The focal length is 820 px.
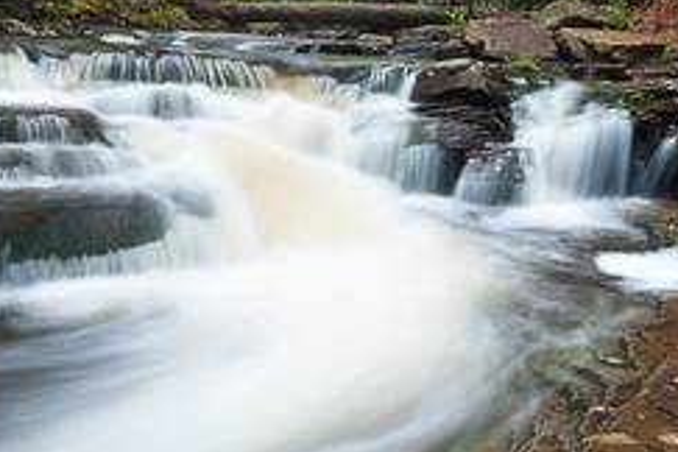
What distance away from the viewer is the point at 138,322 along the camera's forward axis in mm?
5547

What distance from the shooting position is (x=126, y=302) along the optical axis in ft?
19.2

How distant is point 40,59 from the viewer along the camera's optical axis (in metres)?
11.2

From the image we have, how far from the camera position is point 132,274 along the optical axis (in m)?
6.33

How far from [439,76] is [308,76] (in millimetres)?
1913

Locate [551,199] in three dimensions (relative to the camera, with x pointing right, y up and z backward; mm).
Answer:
(2277, 238, -9324)

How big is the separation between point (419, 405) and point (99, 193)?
12.8ft

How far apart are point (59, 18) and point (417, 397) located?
559 inches

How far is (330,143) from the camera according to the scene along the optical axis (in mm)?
10072

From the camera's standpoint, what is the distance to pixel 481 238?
7.91 meters

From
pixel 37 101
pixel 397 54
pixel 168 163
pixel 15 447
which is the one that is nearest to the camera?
pixel 15 447

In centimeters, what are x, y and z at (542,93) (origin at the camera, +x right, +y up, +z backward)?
(245, 155, -1066)

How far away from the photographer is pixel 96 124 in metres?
8.39

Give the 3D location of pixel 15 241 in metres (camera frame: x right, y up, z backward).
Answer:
(-2.35, -0.12, -5.83)

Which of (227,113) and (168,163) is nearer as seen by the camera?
(168,163)

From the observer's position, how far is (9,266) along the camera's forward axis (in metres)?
5.75

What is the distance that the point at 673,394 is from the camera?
3.36m

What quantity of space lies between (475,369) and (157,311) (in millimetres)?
2402

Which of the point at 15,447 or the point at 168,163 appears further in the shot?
the point at 168,163

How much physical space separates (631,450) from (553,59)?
10.9 m

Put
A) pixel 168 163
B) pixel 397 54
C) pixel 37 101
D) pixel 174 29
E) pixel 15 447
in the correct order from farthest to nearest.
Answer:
pixel 174 29
pixel 397 54
pixel 37 101
pixel 168 163
pixel 15 447

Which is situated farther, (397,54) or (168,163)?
(397,54)

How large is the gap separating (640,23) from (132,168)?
35.5 feet
